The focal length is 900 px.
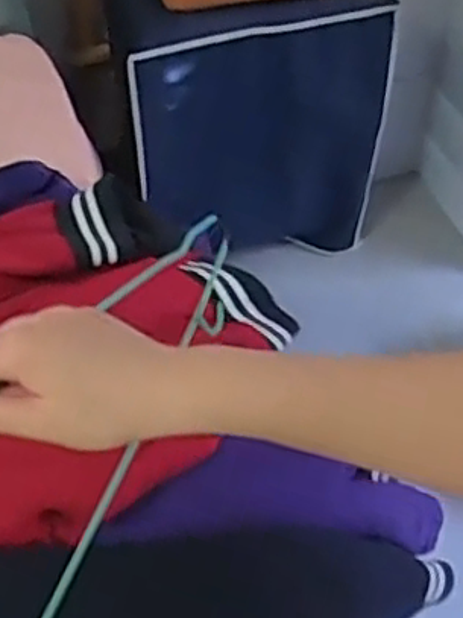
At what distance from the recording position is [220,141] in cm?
148.1

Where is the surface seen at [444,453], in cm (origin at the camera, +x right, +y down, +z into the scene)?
(9.8, 6.5, 42.5)

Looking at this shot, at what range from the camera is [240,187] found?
5.193 feet

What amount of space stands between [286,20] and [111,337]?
969mm

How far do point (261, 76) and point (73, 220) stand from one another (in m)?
0.654

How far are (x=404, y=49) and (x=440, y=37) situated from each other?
0.219 feet

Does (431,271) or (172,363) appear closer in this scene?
(172,363)

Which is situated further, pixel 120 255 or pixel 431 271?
pixel 431 271

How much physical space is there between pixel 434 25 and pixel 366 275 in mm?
492

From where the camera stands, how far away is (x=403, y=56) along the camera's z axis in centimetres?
161.4

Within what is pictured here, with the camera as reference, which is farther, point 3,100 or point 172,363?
point 3,100

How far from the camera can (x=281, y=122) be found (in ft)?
4.892

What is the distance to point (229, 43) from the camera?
51.21 inches

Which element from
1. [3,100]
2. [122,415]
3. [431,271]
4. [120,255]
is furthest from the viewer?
[431,271]

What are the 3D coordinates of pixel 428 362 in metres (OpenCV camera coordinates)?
(0.094, 0.024, 0.436)

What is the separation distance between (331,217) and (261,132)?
310 mm

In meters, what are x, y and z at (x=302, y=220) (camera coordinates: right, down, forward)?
(0.138, -0.172, 1.729)

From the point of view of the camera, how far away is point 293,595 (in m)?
0.697

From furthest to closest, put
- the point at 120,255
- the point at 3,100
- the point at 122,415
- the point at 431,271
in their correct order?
the point at 431,271 → the point at 3,100 → the point at 120,255 → the point at 122,415

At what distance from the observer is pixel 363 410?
0.420 meters

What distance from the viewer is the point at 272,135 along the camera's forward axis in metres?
1.505

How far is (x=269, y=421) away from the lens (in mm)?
428

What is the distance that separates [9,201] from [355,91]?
679 mm
